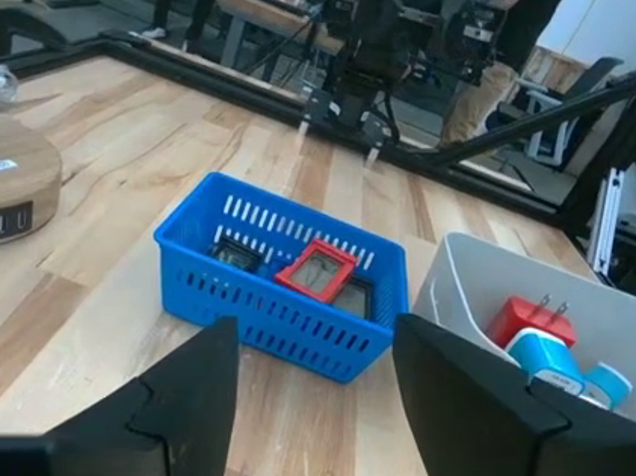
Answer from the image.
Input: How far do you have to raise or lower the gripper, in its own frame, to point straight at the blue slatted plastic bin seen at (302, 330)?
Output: 8.4 cm down
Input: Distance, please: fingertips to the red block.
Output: ~27.7 cm
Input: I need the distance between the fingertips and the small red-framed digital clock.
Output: ~20.8 cm
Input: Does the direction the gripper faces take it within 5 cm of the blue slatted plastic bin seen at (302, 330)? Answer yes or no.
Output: no
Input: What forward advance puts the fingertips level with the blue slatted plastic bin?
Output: ~15.4 cm
